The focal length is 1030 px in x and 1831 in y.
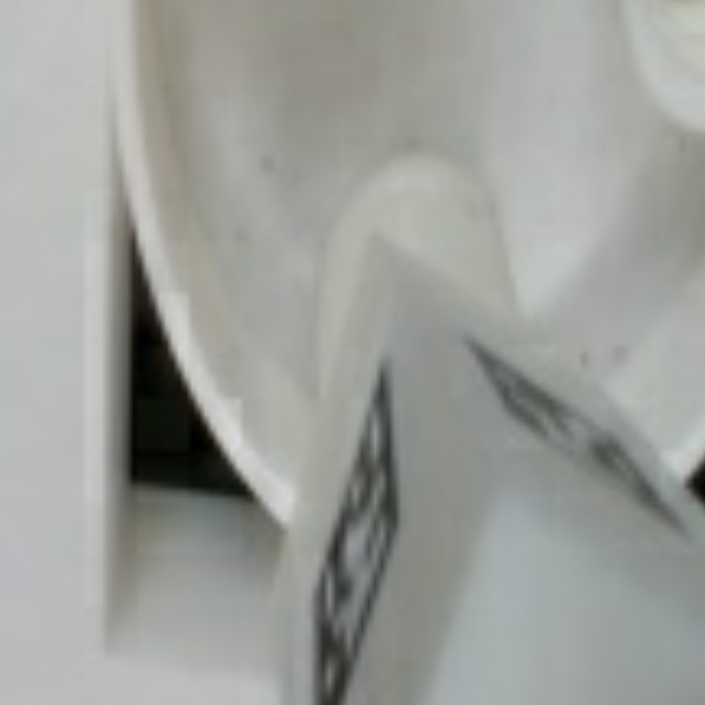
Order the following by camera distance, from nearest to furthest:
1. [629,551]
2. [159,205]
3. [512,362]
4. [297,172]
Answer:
[629,551] < [512,362] < [159,205] < [297,172]

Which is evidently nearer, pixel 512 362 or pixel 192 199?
pixel 512 362

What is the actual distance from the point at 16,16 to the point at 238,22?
36mm

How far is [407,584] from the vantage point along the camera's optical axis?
0.293ft

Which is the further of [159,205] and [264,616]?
[264,616]

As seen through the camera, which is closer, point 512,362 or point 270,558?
point 512,362

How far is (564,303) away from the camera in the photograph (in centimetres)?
17.8

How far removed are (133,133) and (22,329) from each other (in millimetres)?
25

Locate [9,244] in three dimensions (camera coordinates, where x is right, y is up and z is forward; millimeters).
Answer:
(-48, 8, 145)

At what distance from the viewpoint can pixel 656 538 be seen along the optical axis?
8.0 cm

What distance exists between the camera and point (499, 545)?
0.076 m

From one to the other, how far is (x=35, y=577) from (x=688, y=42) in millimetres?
108

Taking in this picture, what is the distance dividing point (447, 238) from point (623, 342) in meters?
0.040

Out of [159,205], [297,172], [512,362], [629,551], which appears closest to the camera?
[629,551]

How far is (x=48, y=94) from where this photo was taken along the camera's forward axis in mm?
139

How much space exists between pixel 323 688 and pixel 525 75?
0.266 feet

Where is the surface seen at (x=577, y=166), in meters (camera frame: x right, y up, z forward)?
(0.037, 0.017, 0.170)

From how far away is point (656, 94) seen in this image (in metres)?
0.144

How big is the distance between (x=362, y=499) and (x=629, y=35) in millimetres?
64

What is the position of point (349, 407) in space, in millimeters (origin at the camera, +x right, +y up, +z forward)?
(0, -3, 107)

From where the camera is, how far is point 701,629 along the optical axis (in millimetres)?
79

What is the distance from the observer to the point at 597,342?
0.180 m

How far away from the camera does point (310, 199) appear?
16.8 cm
